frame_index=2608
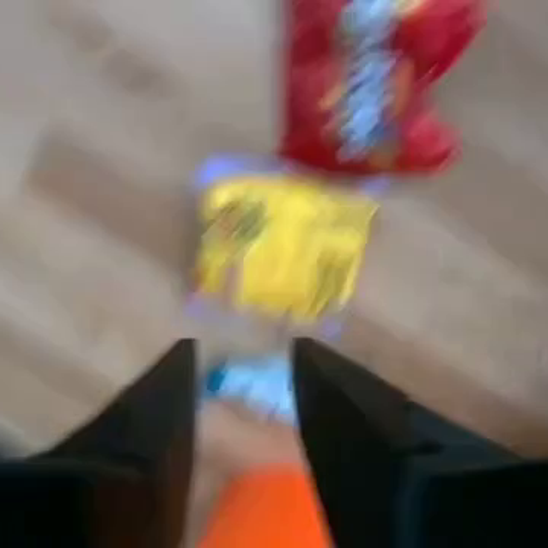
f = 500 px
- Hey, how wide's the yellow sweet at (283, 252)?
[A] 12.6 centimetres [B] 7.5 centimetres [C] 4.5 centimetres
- B
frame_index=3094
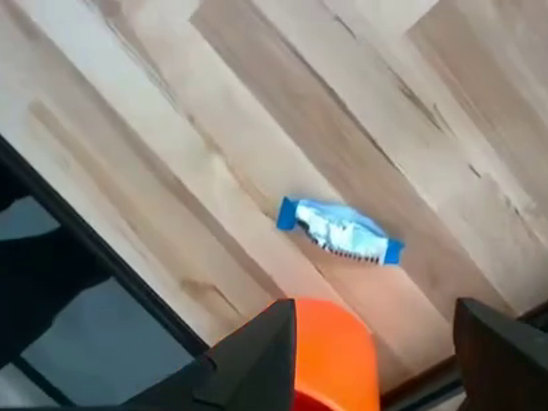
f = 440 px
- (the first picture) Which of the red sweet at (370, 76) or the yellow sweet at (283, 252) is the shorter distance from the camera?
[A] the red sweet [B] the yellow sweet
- A
